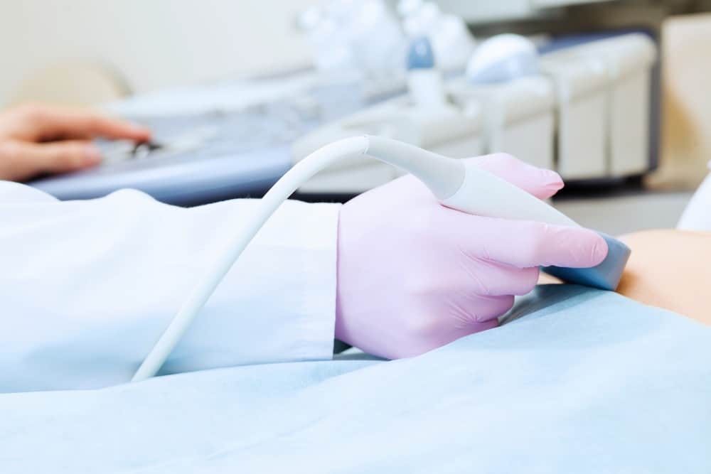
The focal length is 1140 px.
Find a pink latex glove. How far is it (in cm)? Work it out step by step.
Pixel: (442, 262)
Endpoints: (338, 296), (594, 232)
Apparent size = √((594 − 338)² + (296 − 232)²) = 264 px
Actual size ≈ 14.5 cm
Distance from the camera = focal length × actual size ÷ apparent size = 1140 × 14.5 ÷ 264 = 62.6 cm
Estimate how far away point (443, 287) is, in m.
0.615
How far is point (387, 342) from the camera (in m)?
0.644
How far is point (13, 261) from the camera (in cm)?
64.5
